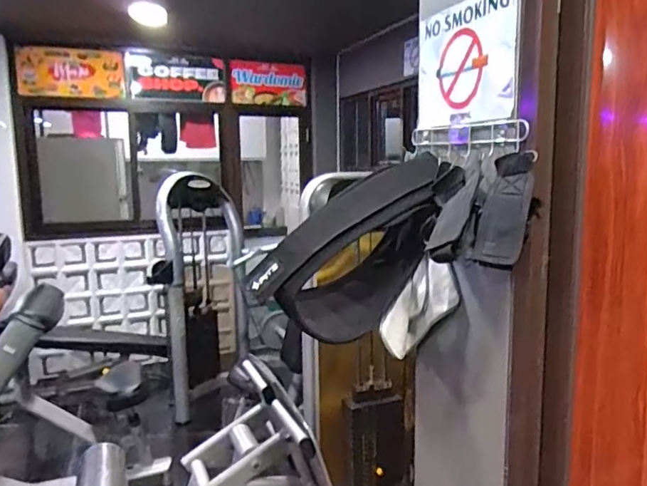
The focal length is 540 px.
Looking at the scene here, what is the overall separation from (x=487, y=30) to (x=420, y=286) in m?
0.487

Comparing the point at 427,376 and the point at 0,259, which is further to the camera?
the point at 0,259

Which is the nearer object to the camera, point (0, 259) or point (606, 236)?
point (606, 236)

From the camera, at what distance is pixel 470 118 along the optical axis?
91.6 centimetres

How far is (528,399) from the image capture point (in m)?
0.863

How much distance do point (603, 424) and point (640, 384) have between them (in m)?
0.102

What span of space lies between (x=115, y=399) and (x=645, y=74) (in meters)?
2.302

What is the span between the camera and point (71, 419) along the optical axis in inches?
100.56

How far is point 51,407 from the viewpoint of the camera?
2.490 meters

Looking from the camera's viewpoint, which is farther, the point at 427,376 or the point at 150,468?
the point at 150,468

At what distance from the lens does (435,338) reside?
106.4cm

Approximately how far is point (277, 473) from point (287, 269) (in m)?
0.692

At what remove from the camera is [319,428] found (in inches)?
86.47

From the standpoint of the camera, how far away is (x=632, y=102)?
2.252 ft

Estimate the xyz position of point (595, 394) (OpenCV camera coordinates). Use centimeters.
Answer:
(40.7, 22.6, 77.9)

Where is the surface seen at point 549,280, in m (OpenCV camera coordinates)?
(0.363, 0.060, 0.840)

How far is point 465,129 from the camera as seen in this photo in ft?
3.005

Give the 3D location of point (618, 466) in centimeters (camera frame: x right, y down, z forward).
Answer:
(42.0, 31.8, 74.0)

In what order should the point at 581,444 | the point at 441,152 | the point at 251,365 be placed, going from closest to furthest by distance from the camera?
the point at 581,444
the point at 441,152
the point at 251,365

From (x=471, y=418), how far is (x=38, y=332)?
1687 millimetres

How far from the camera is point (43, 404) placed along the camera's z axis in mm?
2496

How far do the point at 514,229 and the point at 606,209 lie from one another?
13.6cm

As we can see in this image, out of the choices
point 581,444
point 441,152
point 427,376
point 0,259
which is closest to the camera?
point 581,444
